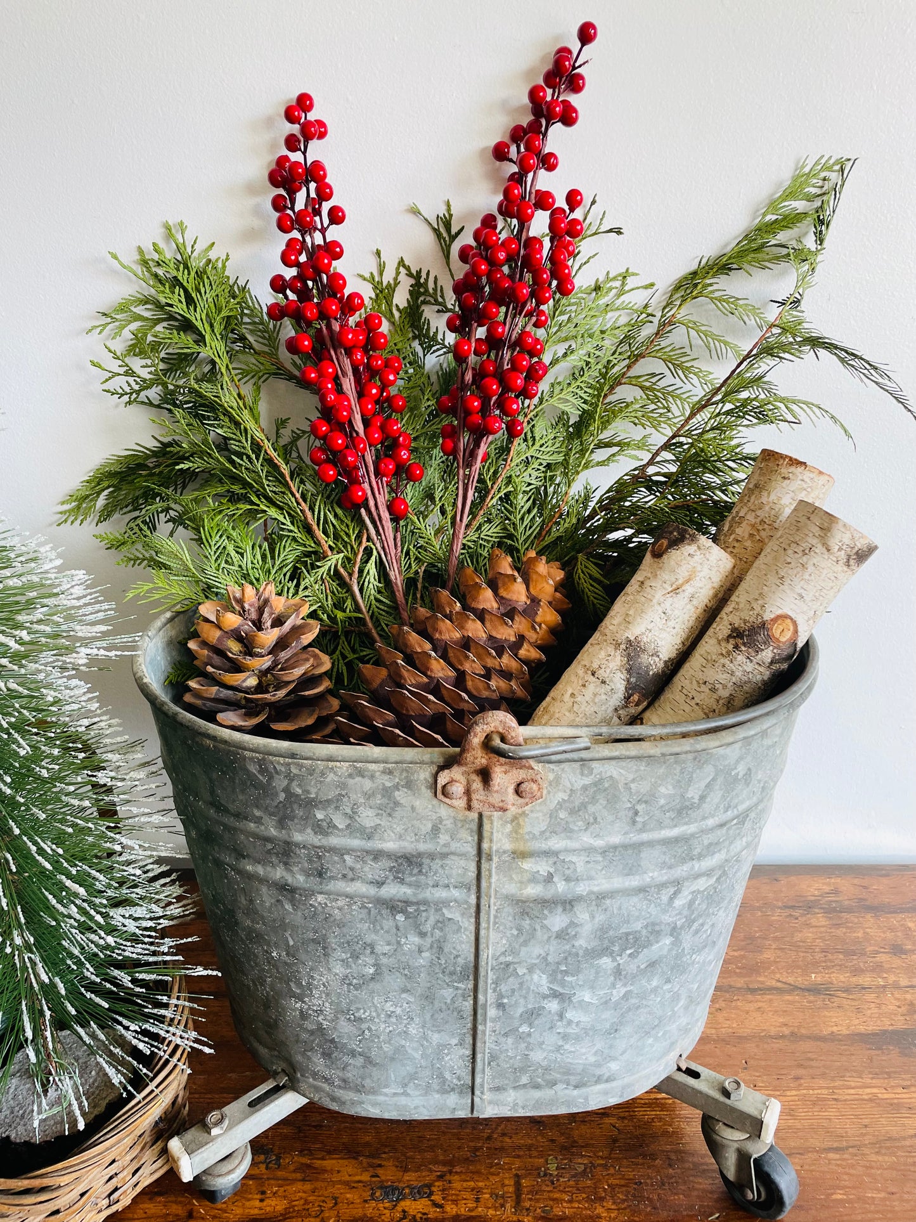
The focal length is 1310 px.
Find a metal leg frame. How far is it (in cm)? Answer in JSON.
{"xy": [276, 1101], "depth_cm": 82.9}
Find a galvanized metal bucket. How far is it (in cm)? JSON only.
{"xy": [471, 903], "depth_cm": 74.5}
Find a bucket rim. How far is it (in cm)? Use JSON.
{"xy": [617, 748], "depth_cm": 70.1}
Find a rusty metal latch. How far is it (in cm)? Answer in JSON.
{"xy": [490, 771], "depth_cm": 70.1}
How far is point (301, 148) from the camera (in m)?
0.86
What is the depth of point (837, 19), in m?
0.86
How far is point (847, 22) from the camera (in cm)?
86.0
